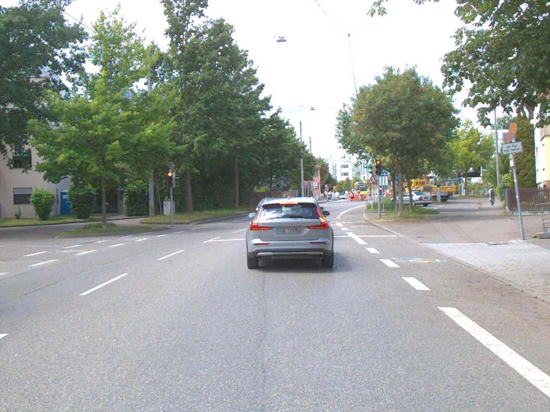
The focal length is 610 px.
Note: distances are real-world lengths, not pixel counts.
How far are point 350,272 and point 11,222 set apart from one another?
127 ft

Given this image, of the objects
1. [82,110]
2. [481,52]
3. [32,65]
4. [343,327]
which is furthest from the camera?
[32,65]

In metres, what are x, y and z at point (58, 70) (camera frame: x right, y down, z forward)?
(-12.15, -7.27, 33.65)

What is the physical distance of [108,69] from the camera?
1256 inches

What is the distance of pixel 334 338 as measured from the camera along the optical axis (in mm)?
6677

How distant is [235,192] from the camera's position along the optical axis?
66663 mm

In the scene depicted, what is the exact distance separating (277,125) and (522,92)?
46.6 meters

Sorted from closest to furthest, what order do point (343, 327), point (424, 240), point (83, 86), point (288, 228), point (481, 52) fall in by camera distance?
point (343, 327) → point (481, 52) → point (288, 228) → point (424, 240) → point (83, 86)

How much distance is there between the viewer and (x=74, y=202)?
46.4 metres

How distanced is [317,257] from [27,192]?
4023cm

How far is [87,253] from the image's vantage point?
64.8 feet

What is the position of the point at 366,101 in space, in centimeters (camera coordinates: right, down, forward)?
(460, -502, 3065)

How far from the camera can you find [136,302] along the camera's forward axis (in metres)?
9.27

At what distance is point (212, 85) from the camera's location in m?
41.5

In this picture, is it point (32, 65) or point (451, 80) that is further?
point (32, 65)

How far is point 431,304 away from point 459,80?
16.8 feet

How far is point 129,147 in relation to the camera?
102 feet

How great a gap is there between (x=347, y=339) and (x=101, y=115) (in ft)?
83.6

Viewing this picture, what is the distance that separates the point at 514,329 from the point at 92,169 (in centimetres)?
2531

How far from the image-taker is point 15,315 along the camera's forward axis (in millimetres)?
8575

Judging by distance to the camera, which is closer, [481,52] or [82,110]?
[481,52]

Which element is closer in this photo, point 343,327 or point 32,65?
point 343,327

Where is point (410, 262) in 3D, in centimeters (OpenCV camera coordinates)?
(313, 124, 1414)
